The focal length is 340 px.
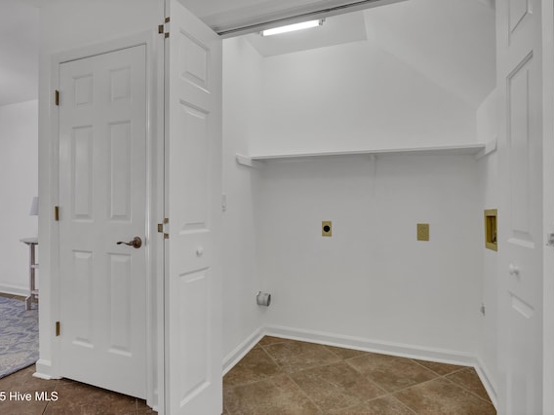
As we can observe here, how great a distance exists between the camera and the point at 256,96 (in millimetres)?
3078

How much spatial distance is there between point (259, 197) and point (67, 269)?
5.26 ft

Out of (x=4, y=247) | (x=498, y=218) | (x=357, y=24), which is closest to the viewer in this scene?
(x=498, y=218)

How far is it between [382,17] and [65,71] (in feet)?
7.00

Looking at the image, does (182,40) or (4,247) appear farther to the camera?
(4,247)

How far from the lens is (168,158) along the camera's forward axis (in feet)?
5.08

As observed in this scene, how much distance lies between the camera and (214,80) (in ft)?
6.21

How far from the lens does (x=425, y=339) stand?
104 inches

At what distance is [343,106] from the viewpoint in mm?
2896

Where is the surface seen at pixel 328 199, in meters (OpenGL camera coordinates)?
(0.45, 0.07, -2.94)

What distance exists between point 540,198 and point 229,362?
222 cm

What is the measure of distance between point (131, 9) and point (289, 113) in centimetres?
147

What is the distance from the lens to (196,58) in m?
1.74

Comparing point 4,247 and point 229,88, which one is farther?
point 4,247

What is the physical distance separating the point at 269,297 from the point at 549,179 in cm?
245

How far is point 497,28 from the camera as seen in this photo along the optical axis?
1418 mm

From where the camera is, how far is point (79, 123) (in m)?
2.15

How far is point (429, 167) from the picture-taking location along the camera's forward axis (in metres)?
2.63

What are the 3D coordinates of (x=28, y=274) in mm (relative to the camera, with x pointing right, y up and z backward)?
(-3153, -850, -4331)

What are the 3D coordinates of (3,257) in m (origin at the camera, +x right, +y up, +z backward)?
(-3.64, -0.67, -4.55)

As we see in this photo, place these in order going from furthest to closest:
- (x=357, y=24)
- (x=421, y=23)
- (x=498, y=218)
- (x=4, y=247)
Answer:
(x=4, y=247) → (x=357, y=24) → (x=421, y=23) → (x=498, y=218)

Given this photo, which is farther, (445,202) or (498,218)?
(445,202)

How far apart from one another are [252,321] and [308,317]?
0.51 meters
